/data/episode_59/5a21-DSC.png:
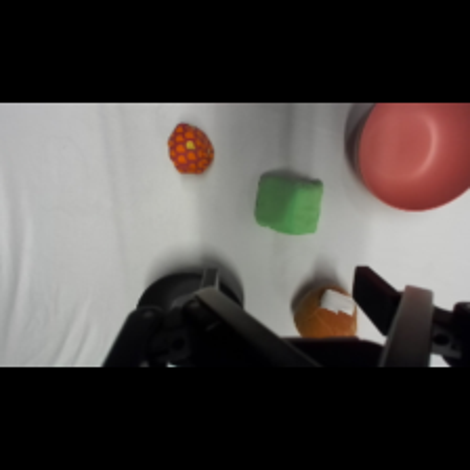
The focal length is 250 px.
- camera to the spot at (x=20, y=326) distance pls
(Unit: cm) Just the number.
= 47.6
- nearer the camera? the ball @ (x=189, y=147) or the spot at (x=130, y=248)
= ball @ (x=189, y=147)
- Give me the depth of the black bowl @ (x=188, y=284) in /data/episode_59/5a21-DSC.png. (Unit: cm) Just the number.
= 39.2
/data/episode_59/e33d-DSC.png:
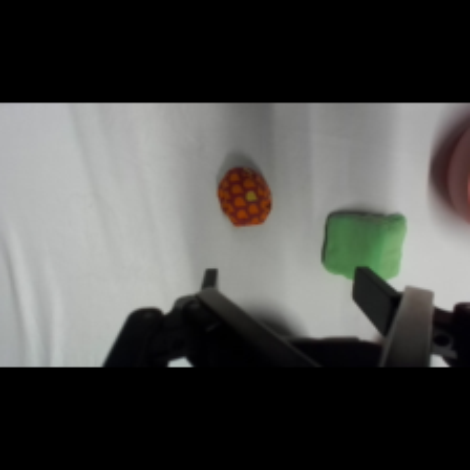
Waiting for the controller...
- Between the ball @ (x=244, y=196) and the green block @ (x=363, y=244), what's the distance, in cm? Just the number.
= 15.7
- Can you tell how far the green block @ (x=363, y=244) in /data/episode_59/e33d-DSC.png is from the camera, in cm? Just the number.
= 30.5
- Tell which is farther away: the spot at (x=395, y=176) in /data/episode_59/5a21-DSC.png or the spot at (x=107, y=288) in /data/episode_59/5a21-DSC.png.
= spot at (x=107, y=288) in /data/episode_59/5a21-DSC.png
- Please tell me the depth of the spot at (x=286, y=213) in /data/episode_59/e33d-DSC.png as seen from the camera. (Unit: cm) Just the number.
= 33.1
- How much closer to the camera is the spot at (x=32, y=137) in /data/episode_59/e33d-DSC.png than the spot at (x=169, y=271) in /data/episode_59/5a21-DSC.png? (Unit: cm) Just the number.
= 14.2
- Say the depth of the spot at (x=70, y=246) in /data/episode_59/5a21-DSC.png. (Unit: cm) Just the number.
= 43.4
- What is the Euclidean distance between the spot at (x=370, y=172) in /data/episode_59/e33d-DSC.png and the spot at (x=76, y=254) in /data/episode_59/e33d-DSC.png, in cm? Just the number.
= 40.1
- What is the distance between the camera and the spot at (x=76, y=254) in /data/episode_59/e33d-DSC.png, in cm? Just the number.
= 34.6
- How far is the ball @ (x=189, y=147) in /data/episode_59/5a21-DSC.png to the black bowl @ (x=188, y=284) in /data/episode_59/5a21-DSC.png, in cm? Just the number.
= 20.0
